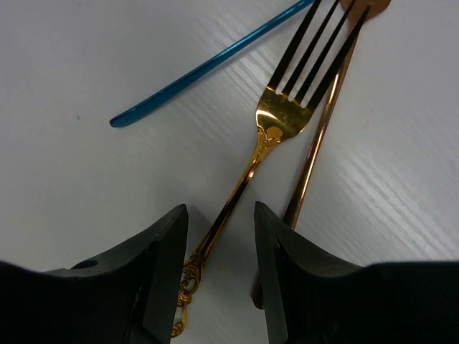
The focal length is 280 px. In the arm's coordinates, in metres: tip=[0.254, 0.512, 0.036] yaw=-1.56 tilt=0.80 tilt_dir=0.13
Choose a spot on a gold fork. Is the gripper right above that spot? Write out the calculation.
Gold fork: at (276, 122)
Where the gripper would land: (221, 209)
Error right in the image ≈ 0.029 m
Error up in the image ≈ 0.045 m
Image right, in the arm's axes = (cos(yaw), sin(yaw)) = (cos(-1.56), sin(-1.56)) = (0.011, -1.000)
Image up, in the arm's axes = (-sin(yaw), cos(yaw)) = (1.000, 0.011)
Move = error right × image right + error up × image up = 0.029 × (0.011, -1.000) + 0.045 × (1.000, 0.011) = (0.045, -0.029) m
Goal = tip + move = (0.254, 0.512) + (0.045, -0.029) = (0.299, 0.483) m
Length of the move = √(0.045² + (-0.029)²) = 0.054 m
Lined up (within 0.02 m)? 0.054 ≥ 0.02, so no
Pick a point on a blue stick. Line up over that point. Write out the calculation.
Blue stick: at (208, 64)
Where the gripper would land: (221, 209)
Error right in the image ≈ -0.005 m
Error up in the image ≈ 0.074 m
Image right, in the arm's axes = (cos(yaw), sin(yaw)) = (cos(-1.56), sin(-1.56)) = (0.011, -1.000)
Image up, in the arm's axes = (-sin(yaw), cos(yaw)) = (1.000, 0.011)
Move = error right × image right + error up × image up = -0.005 × (0.011, -1.000) + 0.074 × (1.000, 0.011) = (0.074, 0.006) m
Goal = tip + move = (0.254, 0.512) + (0.074, 0.006) = (0.328, 0.518) m
Length of the move = √(0.074² + 0.006²) = 0.074 m
Lined up already (within 0.02 m)? 0.074 ≥ 0.02, so no
